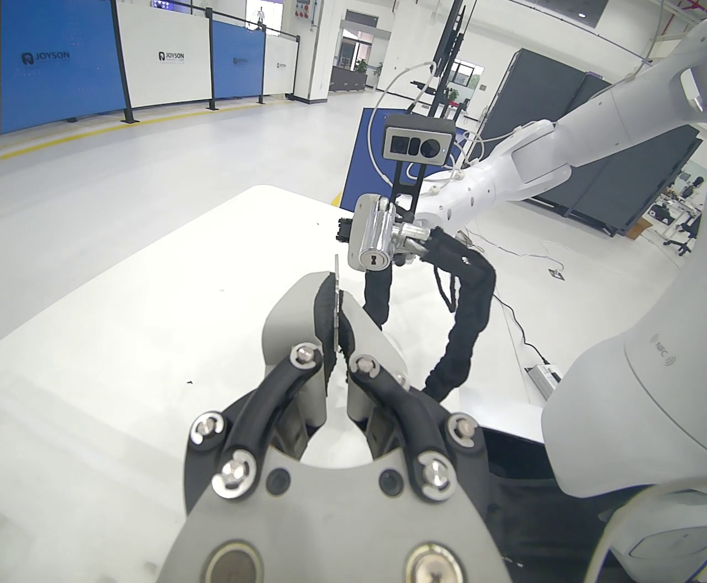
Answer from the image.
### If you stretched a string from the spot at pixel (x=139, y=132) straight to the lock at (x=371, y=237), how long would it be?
3.55 metres.

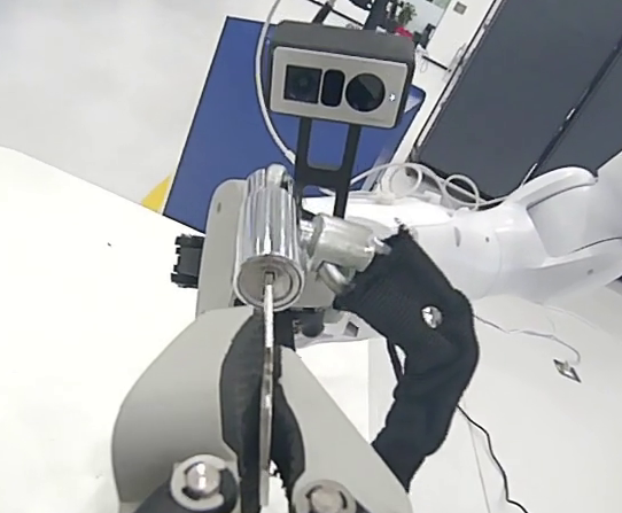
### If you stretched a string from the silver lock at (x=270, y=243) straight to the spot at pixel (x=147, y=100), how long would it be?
3.41 metres.

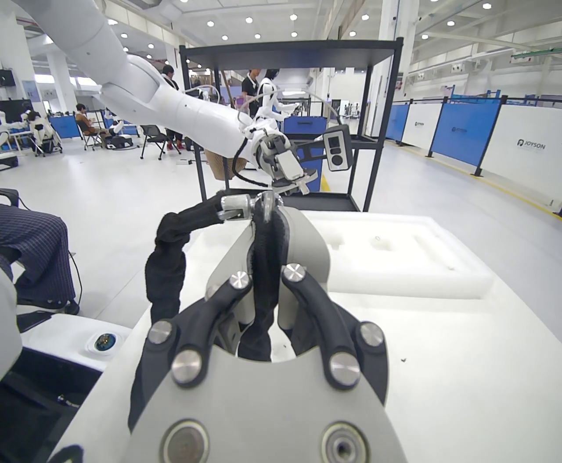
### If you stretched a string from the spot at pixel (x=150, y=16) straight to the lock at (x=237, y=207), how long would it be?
7.08 metres.

